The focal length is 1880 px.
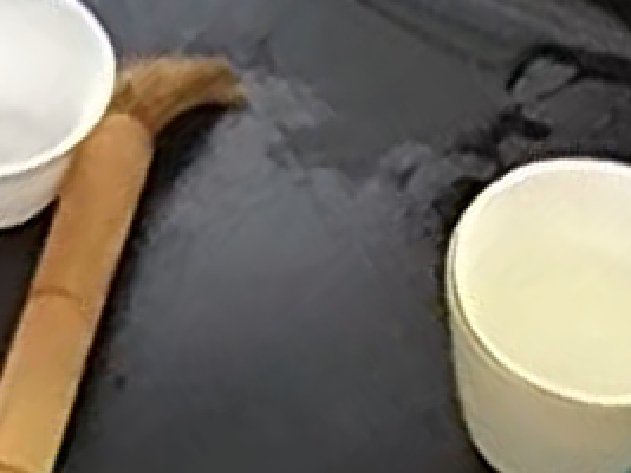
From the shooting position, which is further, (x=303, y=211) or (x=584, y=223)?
(x=303, y=211)

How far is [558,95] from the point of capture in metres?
0.427

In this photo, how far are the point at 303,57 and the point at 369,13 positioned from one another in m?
0.019

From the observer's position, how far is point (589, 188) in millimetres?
343

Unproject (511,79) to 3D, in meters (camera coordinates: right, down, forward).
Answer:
(0.045, -0.036, 0.428)

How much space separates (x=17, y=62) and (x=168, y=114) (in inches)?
1.29

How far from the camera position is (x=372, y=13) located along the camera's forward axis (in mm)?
434

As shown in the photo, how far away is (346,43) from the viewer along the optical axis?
1.416 ft

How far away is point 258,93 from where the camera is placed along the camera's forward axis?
0.418m

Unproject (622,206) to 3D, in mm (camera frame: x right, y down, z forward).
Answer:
(56, -5, 342)

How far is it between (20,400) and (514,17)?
15.6 cm

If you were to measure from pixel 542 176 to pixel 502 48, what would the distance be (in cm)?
9.5

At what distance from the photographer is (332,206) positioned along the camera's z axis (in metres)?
0.410

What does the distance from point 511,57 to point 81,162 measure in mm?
108

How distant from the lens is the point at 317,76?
16.77 inches

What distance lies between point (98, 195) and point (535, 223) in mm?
92

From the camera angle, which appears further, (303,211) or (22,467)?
(303,211)

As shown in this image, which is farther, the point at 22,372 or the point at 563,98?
the point at 563,98

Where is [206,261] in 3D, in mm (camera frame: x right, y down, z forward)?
(-23, 5, 407)

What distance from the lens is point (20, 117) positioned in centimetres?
39.0

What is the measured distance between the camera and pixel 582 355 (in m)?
0.340
